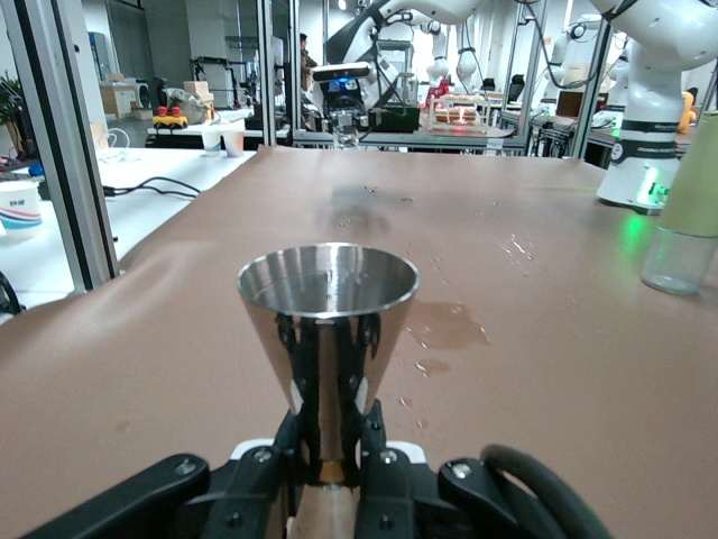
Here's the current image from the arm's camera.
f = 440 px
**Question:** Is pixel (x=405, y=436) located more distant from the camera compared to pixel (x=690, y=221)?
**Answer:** No

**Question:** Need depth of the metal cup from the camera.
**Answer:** ~9.6 cm

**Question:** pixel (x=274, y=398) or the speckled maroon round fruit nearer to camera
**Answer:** I can't see the speckled maroon round fruit here.

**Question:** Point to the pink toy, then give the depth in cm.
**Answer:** I can't find the pink toy in this picture.

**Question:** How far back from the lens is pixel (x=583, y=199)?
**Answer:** ~106.5 cm

